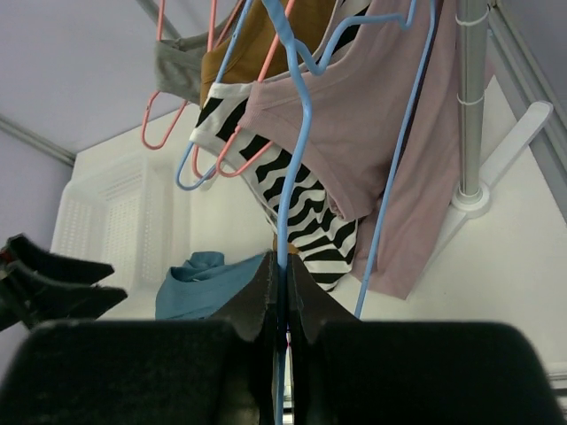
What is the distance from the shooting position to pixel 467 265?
508 mm

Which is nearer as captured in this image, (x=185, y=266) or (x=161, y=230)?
(x=185, y=266)

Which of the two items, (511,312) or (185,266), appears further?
(185,266)

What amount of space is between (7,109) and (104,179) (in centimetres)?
34.9

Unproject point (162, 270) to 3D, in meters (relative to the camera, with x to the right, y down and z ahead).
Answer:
(-0.265, 0.115, 0.737)

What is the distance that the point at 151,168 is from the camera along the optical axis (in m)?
0.77

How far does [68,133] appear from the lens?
0.99 meters

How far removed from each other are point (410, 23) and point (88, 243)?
821 mm

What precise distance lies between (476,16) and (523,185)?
0.37 metres

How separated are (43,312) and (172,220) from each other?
1.417 feet

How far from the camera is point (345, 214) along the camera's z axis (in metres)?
0.45

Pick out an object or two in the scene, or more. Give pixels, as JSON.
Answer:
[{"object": "empty blue hanger", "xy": [306, 134]}]

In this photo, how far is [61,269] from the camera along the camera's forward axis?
0.45m

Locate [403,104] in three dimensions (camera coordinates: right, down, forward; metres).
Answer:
(0.133, -0.128, 0.395)

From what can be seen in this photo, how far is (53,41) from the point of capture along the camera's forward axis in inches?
28.91

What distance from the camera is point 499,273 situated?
1.600 feet

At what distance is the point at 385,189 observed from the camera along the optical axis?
0.49 meters

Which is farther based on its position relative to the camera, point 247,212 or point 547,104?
point 247,212
